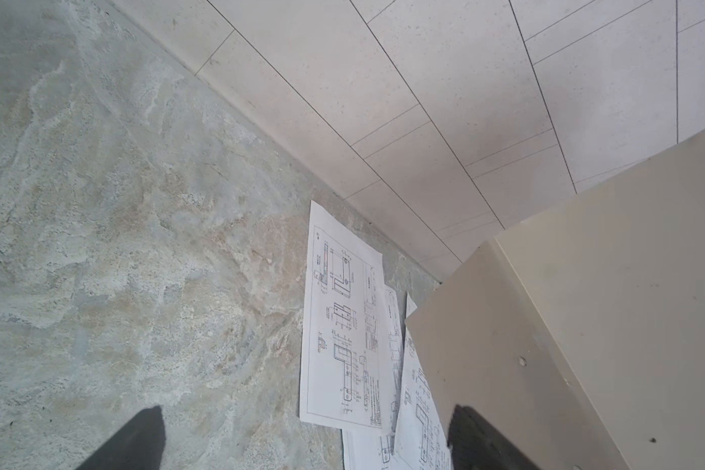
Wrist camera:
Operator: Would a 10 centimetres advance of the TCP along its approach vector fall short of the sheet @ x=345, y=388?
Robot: yes
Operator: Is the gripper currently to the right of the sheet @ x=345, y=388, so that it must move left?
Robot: no
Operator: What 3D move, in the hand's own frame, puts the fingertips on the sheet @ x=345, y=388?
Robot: right by 5.4 centimetres, down by 30.5 centimetres and forward by 26.2 centimetres
